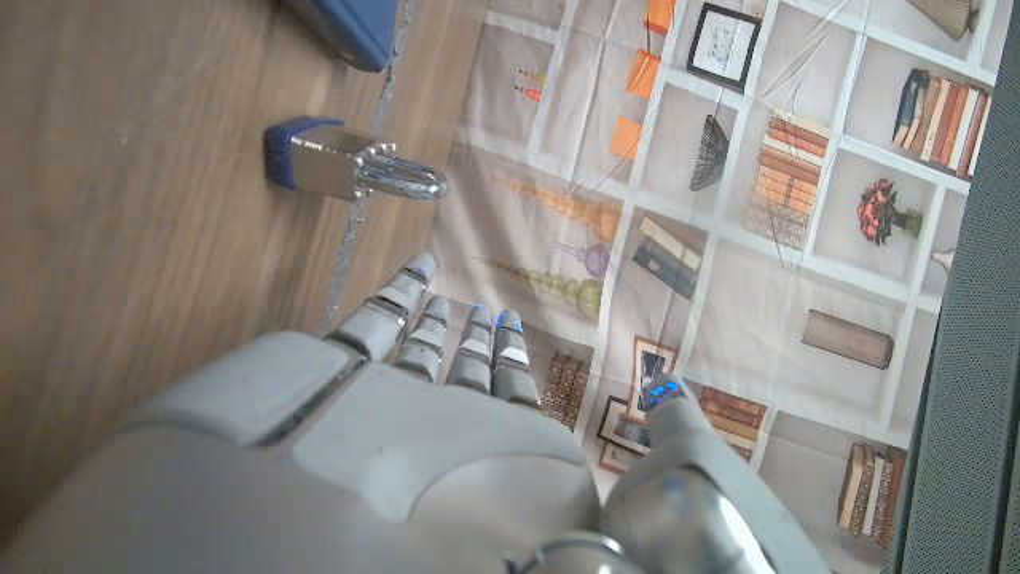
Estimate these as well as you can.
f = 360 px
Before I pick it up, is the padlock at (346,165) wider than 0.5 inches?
yes
